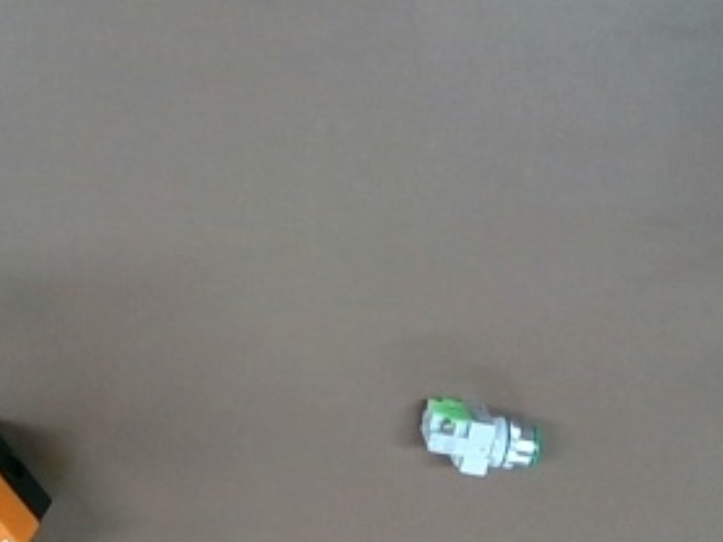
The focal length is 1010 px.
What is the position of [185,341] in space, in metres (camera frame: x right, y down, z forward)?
(-0.101, 0.040, 0.573)

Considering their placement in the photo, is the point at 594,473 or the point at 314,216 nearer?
the point at 314,216

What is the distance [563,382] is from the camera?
589 mm

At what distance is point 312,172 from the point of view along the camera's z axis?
0.557 metres

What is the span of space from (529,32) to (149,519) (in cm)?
35.6

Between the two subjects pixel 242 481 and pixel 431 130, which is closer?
pixel 431 130

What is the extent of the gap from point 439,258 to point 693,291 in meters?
0.146

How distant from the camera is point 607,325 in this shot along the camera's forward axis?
1.912 ft

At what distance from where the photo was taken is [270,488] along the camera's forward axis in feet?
1.949

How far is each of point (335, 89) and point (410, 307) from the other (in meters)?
0.130

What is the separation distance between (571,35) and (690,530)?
0.301 meters

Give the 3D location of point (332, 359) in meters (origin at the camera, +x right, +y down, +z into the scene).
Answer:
(-0.017, 0.050, 0.579)

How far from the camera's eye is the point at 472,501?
0.602 meters

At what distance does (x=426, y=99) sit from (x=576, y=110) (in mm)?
83

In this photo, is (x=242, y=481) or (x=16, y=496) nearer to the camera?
(x=16, y=496)

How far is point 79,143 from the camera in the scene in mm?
548

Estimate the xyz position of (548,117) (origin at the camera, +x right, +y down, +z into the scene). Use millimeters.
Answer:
(102, -84, 557)

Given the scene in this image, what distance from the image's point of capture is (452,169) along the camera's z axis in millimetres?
560

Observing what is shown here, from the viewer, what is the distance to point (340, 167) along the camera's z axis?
1.827 feet

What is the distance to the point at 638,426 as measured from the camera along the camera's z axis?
597 millimetres

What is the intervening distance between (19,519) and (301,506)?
161mm
